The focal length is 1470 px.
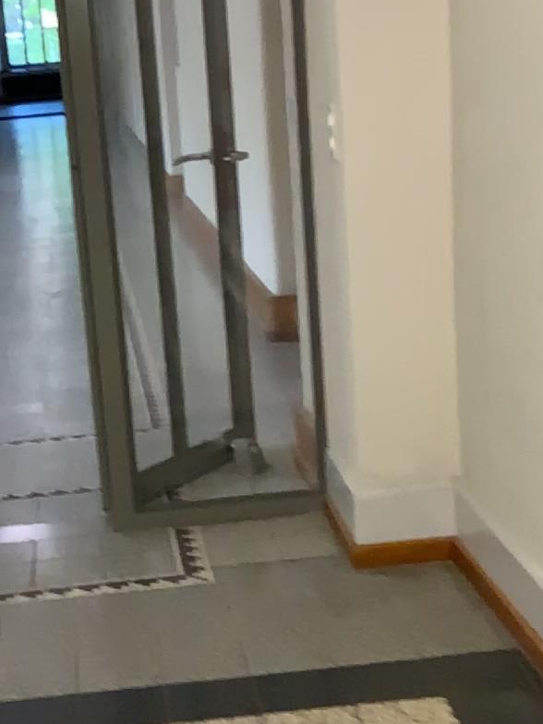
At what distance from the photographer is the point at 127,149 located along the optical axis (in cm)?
428

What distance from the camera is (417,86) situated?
12.6 feet

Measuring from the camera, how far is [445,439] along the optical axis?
405cm

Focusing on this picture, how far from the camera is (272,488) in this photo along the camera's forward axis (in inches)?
182

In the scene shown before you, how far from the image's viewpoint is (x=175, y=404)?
4.83 metres

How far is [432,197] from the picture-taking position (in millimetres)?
3910

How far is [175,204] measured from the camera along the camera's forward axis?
14.3ft
